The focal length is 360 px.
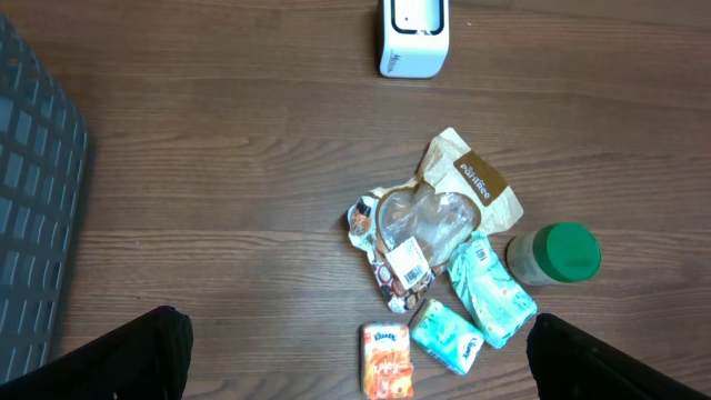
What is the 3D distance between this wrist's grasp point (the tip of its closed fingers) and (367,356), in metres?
0.317

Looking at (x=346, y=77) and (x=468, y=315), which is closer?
(x=468, y=315)

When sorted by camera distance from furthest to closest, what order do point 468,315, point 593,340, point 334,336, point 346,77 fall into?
point 346,77 > point 468,315 > point 334,336 > point 593,340

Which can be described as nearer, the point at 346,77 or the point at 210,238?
the point at 210,238

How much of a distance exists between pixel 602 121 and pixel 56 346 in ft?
2.518

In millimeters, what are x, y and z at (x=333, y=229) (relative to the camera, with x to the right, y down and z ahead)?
(-28, 35, 445)

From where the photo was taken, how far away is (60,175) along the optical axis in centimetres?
33.8

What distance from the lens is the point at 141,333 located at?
0.078 metres

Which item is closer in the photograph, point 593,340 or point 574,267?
point 593,340

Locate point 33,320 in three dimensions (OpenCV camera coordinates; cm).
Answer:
(-28.0, 10.4, 31.0)

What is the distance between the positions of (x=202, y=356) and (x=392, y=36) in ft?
1.451

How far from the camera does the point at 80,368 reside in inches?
2.43

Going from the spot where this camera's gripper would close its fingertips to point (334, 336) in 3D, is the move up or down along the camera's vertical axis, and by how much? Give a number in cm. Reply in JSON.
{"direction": "down", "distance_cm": 12.0}

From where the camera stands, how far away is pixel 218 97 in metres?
0.474

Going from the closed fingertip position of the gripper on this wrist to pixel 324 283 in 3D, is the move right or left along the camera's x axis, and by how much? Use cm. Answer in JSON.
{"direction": "left", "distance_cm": 3.6}

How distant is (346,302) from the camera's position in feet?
1.385

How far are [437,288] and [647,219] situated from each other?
33.9 cm

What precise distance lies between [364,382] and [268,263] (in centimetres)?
16.8

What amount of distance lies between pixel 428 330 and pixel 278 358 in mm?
168

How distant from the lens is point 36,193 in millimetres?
304

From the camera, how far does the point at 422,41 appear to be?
0.472 meters

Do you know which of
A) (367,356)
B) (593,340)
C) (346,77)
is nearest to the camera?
(593,340)

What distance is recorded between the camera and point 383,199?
427mm

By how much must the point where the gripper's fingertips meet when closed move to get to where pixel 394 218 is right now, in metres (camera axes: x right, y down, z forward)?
(0.045, -0.014, 0.320)

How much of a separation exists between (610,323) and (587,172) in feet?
0.688

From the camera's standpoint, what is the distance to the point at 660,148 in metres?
0.558

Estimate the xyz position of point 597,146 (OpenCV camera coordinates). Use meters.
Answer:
(0.363, -0.083, 0.541)
